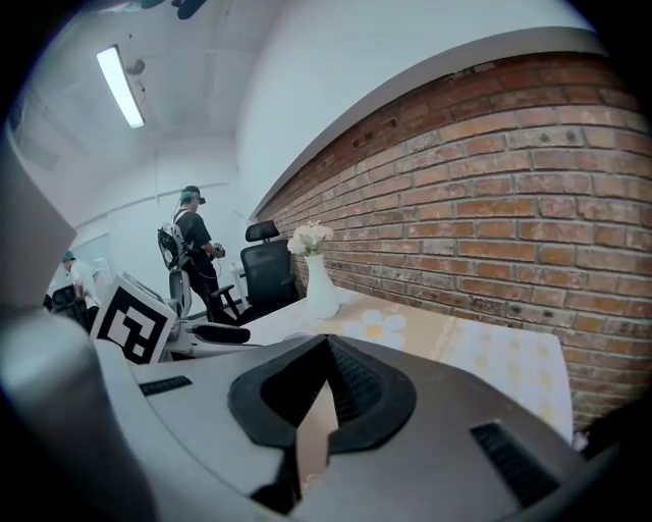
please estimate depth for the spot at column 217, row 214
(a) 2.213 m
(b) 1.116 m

(a)

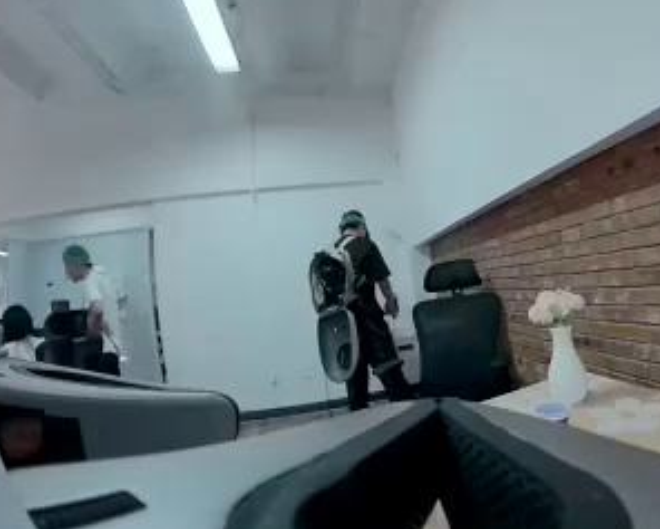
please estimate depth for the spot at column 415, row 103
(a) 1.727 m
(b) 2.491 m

(b)

